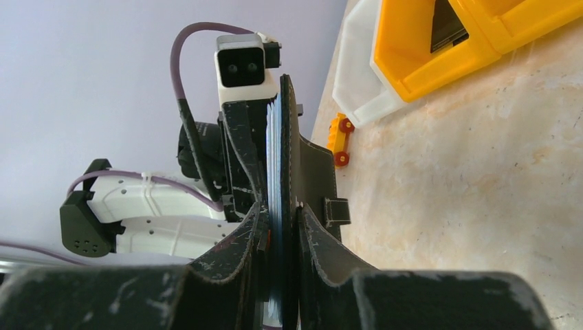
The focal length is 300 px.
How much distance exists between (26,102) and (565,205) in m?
0.948

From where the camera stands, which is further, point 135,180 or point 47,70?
point 47,70

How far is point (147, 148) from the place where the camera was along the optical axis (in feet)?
2.465

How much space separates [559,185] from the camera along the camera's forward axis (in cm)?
20.8

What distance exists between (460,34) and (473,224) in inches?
8.27

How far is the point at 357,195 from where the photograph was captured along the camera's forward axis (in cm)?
48.1

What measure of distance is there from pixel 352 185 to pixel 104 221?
377mm

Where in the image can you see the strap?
(335, 209)

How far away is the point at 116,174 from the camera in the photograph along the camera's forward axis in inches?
16.13

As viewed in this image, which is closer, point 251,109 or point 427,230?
point 251,109

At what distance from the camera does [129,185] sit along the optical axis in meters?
0.396

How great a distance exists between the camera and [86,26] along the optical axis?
0.684 m

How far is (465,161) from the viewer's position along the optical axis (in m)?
0.292

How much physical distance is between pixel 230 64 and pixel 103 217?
0.290 metres

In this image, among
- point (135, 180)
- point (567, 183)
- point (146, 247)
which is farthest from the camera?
point (146, 247)

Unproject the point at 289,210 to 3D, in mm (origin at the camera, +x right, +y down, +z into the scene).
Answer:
(-1, 16, 113)

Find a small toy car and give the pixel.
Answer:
(339, 138)

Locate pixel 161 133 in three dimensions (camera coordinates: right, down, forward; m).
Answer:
(-0.332, -0.087, 0.753)

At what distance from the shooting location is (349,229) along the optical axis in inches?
18.97
